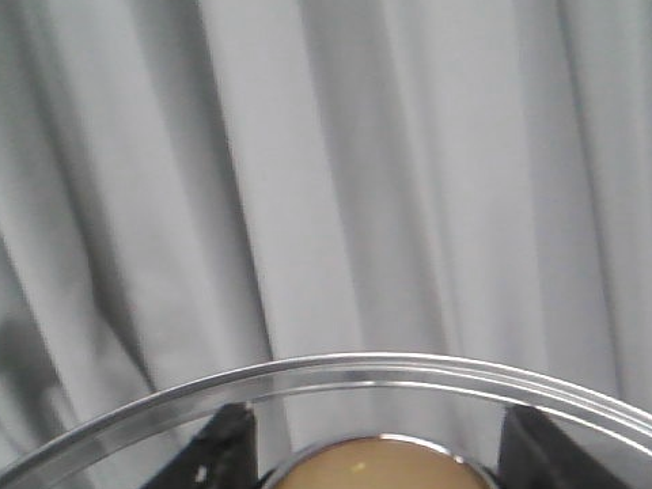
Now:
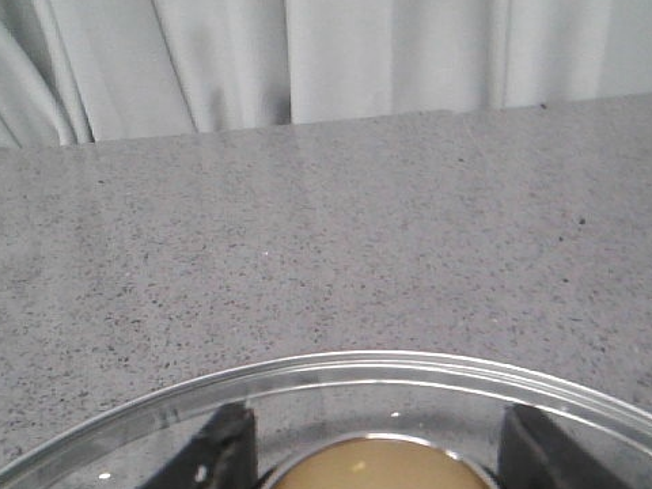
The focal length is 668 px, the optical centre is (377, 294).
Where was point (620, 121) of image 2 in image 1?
hidden
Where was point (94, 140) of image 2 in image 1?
out of view
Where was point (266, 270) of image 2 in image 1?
out of view
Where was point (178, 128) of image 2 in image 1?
out of view
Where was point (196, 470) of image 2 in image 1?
on the gripper
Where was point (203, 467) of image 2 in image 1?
on the gripper
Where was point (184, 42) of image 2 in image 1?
hidden
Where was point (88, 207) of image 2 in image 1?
out of view
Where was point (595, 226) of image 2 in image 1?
out of view
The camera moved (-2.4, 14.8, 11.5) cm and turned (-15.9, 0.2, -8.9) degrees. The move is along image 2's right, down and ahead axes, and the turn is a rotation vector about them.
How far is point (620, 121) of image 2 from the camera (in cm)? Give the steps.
Same point in image 1: hidden, so can't triangulate
Depth by eye ≈ 52.3 cm
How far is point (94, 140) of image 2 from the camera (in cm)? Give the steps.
Same point in image 1: out of view, so can't triangulate
Depth by eye ≈ 53.1 cm
